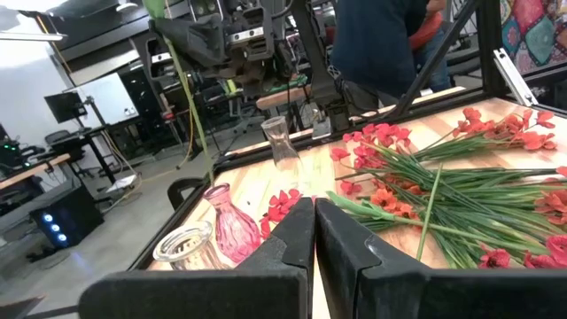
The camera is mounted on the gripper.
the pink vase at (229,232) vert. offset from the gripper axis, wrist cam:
0.165 m down
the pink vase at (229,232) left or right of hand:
Left
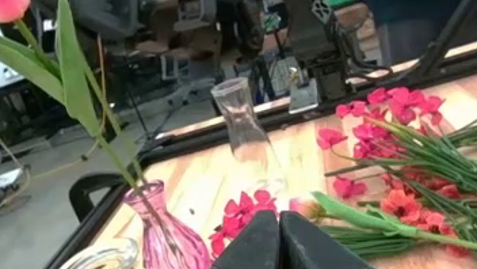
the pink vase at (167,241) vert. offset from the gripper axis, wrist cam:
0.148 m down
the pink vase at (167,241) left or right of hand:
Left
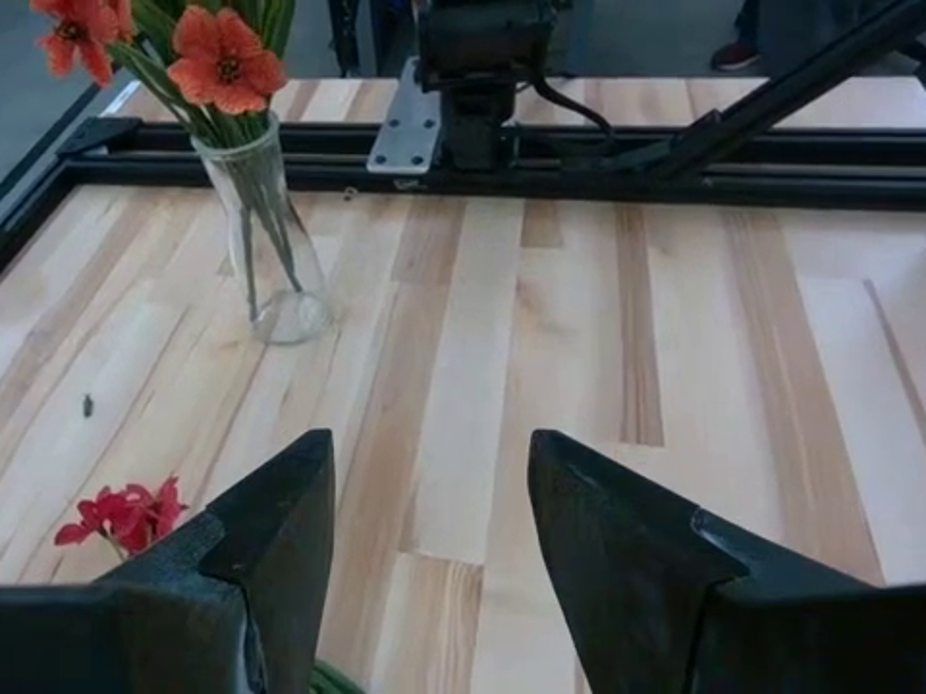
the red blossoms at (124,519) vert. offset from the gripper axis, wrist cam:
0.127 m down
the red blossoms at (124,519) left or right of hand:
Left
